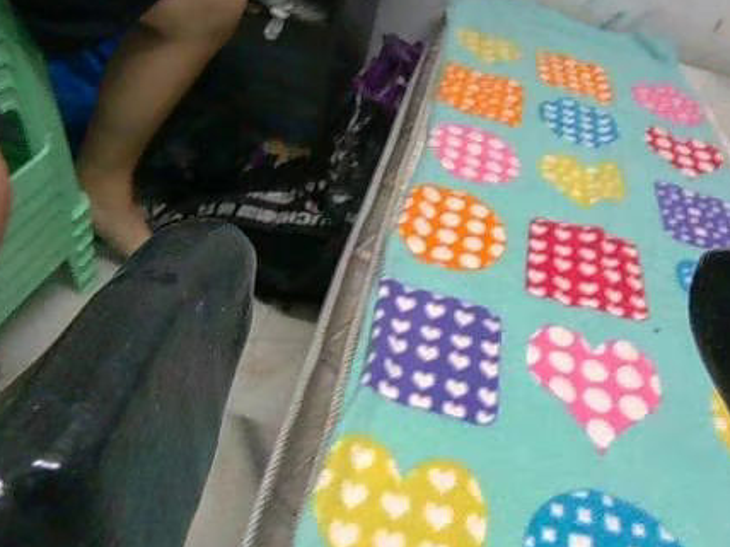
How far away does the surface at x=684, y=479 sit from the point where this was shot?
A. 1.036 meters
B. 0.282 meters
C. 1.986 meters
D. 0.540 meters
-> D. 0.540 meters
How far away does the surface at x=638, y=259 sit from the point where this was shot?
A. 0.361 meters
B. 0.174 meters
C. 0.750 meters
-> C. 0.750 meters
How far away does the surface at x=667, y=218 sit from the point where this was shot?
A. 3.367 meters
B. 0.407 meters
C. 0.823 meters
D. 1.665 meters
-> C. 0.823 meters
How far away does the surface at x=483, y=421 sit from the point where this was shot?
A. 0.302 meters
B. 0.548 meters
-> B. 0.548 meters
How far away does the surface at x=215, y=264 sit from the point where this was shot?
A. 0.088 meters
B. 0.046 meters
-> A. 0.088 meters
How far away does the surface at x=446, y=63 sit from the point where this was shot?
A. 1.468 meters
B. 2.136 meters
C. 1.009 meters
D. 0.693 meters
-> C. 1.009 meters
